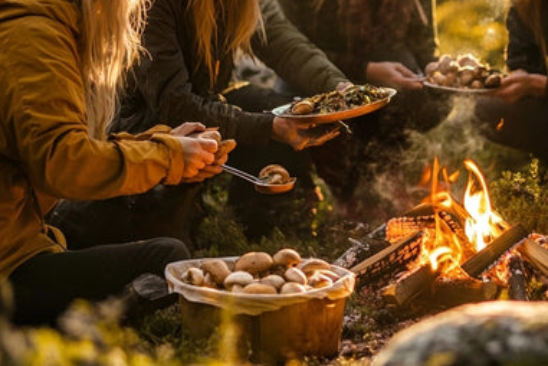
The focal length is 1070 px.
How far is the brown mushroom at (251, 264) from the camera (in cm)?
448.8
